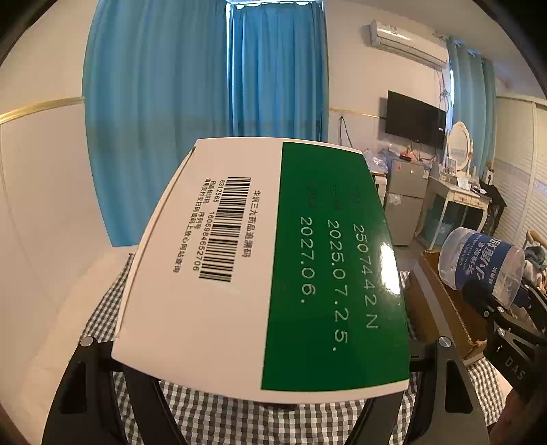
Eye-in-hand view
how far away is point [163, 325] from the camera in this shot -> 0.060 metres
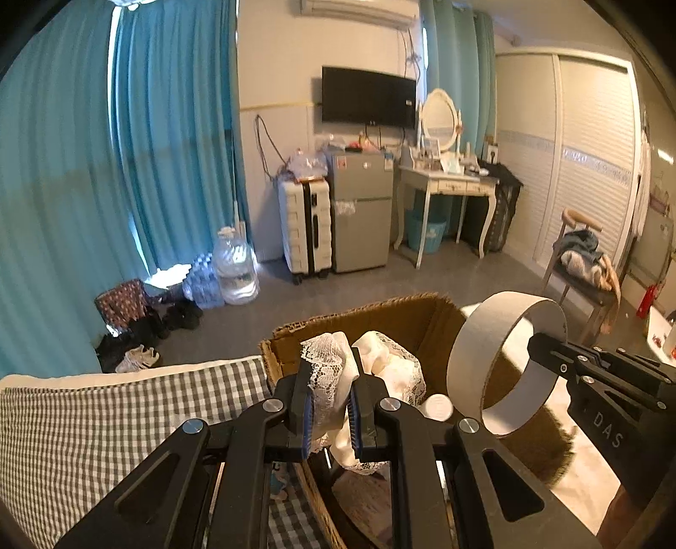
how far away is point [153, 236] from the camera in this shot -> 1.646 metres
